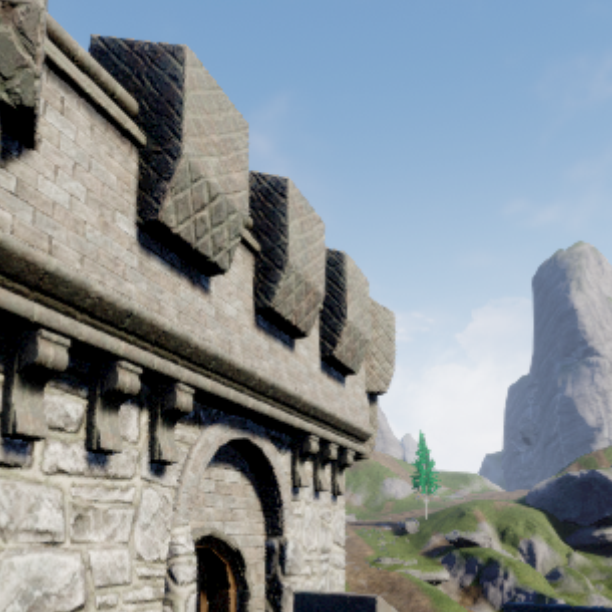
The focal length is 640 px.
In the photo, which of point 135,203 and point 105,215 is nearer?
point 105,215

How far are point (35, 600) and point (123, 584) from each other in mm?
1175

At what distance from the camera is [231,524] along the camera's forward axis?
8.83 metres

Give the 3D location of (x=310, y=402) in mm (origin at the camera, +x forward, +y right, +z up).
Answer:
(9963, 57, -1559)

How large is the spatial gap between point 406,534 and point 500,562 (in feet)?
57.7

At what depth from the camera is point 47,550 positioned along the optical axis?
16.9ft

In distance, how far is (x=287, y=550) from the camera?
9.45 meters

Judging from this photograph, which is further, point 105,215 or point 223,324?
point 223,324

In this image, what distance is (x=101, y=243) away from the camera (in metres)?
5.83

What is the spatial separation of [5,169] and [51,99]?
920mm

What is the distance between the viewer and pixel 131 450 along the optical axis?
6462mm

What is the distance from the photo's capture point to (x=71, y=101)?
579 centimetres

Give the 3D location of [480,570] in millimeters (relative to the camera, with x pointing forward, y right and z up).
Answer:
(56465, 16283, -24718)

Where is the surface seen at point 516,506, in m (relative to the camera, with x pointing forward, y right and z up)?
(73.06, 24.85, -23.86)

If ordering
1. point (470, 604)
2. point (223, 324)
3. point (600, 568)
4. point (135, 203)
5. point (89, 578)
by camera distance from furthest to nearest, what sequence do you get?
point (600, 568)
point (470, 604)
point (223, 324)
point (135, 203)
point (89, 578)

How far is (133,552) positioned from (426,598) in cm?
4639

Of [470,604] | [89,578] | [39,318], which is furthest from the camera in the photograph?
[470,604]

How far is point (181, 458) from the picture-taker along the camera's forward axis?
731cm

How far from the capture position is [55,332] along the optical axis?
5.23 m

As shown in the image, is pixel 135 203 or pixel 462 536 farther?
pixel 462 536

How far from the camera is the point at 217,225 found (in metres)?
7.11

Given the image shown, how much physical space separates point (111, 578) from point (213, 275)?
3.49 metres

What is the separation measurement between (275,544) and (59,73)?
6.97 m
